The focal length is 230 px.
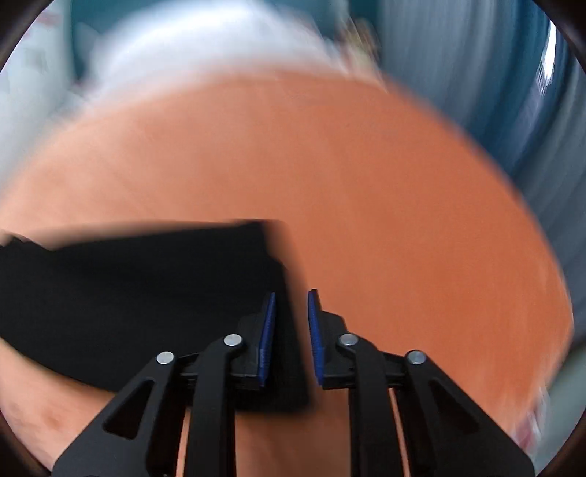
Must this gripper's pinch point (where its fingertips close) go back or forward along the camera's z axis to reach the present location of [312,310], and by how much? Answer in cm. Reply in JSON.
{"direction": "back", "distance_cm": 2.3}

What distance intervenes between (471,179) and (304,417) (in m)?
0.457

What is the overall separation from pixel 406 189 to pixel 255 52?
83.2 cm

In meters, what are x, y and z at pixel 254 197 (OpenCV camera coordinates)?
(-0.041, -0.047, 0.250)

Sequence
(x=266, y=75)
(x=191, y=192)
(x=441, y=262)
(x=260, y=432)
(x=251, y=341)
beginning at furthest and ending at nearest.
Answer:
(x=266, y=75) → (x=191, y=192) → (x=441, y=262) → (x=260, y=432) → (x=251, y=341)

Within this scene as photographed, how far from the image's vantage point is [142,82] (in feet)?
1.969

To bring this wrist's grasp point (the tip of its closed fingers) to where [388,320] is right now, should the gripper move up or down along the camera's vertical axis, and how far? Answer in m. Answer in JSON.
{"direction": "down", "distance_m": 0.034}

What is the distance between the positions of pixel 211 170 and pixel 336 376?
0.915ft

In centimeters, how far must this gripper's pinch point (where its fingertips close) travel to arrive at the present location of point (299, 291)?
6.0

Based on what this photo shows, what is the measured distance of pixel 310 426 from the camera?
0.123 m

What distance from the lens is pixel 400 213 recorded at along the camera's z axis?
9.77 inches

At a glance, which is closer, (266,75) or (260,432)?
(260,432)

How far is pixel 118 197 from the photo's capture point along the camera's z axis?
245mm

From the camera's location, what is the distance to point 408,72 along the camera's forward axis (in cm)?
100.6

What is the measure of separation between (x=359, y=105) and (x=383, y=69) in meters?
1.335

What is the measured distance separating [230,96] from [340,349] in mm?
552

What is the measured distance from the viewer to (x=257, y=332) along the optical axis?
0.090 m

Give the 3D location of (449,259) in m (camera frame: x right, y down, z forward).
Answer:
(0.182, 0.023, 0.214)

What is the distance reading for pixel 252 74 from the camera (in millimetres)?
578

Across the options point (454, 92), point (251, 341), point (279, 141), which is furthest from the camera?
point (454, 92)

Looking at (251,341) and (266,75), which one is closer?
(251,341)

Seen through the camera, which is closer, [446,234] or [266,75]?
[446,234]

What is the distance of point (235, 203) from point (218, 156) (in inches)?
4.01

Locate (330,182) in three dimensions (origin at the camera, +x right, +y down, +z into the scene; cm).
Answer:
(4.9, -7.0, 27.1)

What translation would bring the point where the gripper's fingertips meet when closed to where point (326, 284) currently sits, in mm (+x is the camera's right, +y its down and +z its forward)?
(29, 3, 64)

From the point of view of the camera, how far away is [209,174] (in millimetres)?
271

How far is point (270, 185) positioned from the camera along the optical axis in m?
0.263
